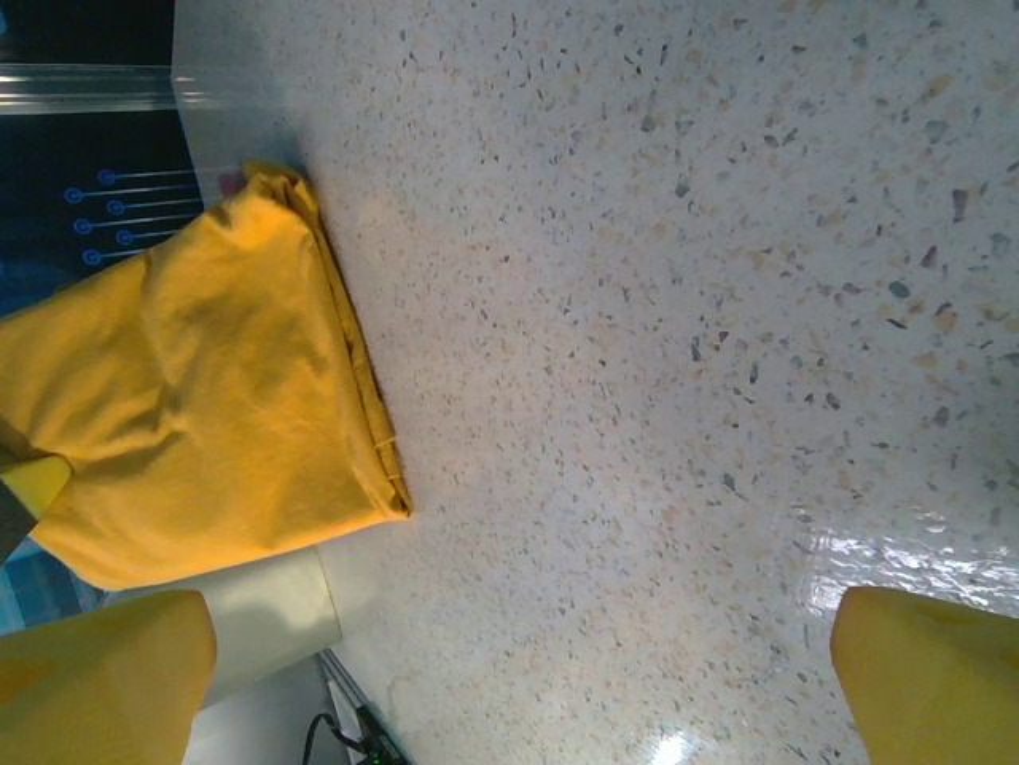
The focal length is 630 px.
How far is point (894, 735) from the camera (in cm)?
8.0
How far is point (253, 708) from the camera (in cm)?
83.4
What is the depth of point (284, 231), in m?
0.35
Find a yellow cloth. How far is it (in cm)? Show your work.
Position in the image: (199, 383)
Endpoints: (137, 255), (237, 563)
Size in pixels = √((237 − 137)² + (563 − 255)²) = 324 px
Actual size ≈ 20.6 cm
Distance from the camera = focal length × actual size ÷ size in pixels = 630 × 20.6 ÷ 324 = 40.1 cm
